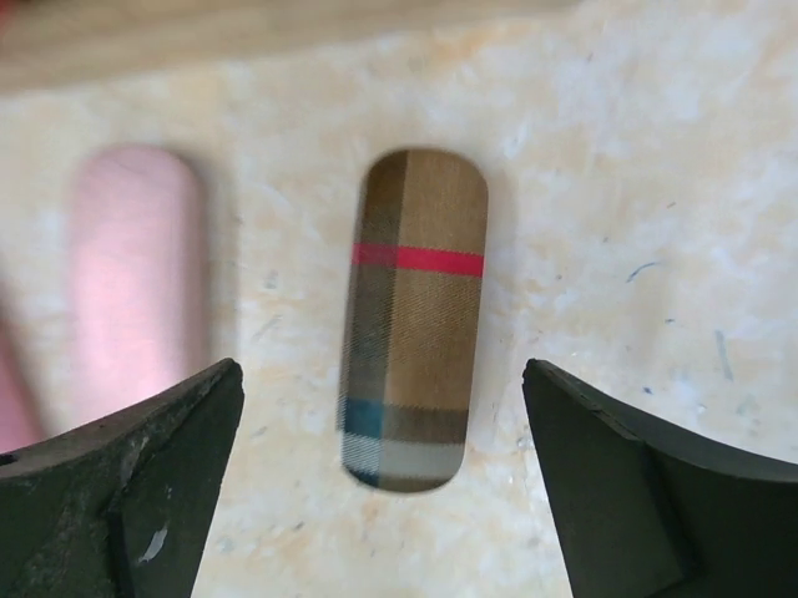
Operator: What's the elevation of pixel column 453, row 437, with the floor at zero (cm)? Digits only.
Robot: 3.1
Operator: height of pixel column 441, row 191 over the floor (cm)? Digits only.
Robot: 3.4
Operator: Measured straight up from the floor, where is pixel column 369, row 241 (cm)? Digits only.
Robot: 3.7
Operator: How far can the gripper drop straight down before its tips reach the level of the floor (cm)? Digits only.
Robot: 10.1
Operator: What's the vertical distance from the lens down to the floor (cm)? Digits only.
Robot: 24.8
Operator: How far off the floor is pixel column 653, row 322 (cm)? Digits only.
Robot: 0.0
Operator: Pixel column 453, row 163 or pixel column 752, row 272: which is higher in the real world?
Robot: pixel column 453, row 163
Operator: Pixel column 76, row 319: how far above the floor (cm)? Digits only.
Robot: 3.6
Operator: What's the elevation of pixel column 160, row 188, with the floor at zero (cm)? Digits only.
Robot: 3.1
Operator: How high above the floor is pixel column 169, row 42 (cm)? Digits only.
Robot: 2.7
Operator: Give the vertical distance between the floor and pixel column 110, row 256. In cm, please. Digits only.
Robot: 3.8
